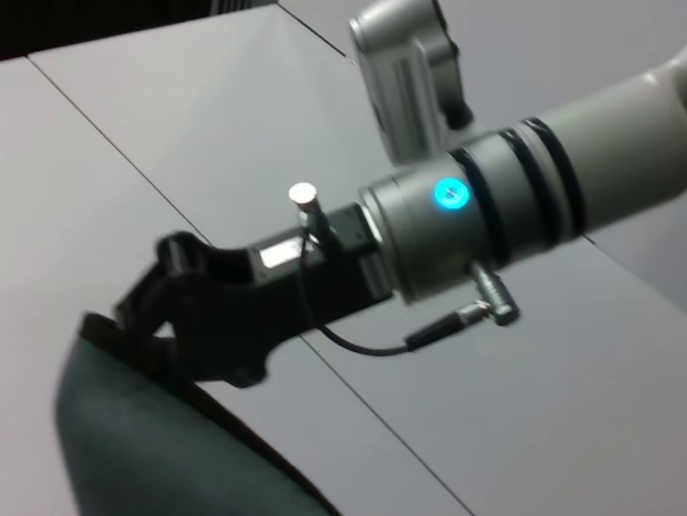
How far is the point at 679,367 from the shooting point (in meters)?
0.737

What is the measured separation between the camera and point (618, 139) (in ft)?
1.054

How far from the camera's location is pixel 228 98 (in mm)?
856

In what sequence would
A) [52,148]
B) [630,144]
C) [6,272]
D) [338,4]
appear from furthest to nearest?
[338,4] → [52,148] → [6,272] → [630,144]

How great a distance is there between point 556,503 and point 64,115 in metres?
0.605

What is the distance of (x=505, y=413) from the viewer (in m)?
0.645

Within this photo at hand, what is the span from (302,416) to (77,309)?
208 mm

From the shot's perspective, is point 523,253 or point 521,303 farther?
point 521,303

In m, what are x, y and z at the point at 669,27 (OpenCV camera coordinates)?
(0.314, -0.222, 0.711)

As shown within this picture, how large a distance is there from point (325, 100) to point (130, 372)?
62.5 centimetres

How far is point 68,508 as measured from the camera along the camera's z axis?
1.629ft

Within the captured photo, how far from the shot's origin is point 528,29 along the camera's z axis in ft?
2.640

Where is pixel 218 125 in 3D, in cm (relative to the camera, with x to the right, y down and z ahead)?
(-14.1, -15.0, 81.6)

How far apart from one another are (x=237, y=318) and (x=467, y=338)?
1.314 feet

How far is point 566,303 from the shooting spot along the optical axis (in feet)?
2.492

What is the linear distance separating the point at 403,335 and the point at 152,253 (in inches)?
9.61

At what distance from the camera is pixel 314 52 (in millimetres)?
969

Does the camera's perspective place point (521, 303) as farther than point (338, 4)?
No

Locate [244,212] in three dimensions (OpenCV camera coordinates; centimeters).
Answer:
(-10.1, -4.7, 73.3)

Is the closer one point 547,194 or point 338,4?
point 547,194

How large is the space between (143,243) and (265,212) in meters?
0.131

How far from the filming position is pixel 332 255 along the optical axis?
1.088ft

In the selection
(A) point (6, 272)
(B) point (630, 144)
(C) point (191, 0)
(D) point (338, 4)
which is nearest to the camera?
(B) point (630, 144)
